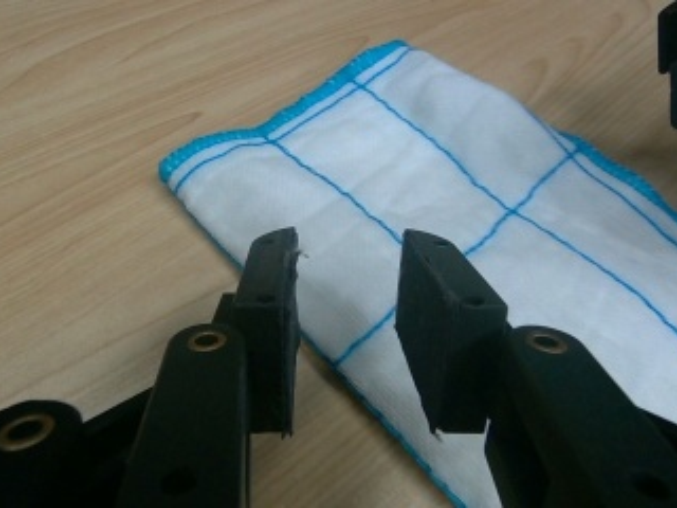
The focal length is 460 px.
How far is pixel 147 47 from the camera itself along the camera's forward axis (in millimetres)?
201

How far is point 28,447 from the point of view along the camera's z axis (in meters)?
0.052

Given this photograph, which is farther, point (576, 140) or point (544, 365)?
point (576, 140)

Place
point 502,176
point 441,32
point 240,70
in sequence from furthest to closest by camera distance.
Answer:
point 441,32 → point 240,70 → point 502,176

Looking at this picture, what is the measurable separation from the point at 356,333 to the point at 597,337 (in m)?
0.073

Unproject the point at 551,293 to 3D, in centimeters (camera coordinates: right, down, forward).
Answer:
(6.5, 1.2, 14.6)

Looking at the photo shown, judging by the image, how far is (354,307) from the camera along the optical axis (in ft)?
0.435

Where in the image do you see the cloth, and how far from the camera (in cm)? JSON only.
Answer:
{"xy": [496, 178], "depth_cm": 17.3}

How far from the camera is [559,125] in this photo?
213mm

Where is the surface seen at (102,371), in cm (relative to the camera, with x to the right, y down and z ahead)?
(-6.5, 3.2, 12.2)

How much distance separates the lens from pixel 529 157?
6.77 inches

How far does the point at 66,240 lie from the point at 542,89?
0.710 ft

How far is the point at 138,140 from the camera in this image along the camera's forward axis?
0.170 metres

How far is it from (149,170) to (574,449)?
15.6 cm

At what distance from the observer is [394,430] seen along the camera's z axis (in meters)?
0.123

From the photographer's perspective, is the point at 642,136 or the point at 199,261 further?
the point at 642,136

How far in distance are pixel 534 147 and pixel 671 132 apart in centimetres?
9.9

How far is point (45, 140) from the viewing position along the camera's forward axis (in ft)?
0.535
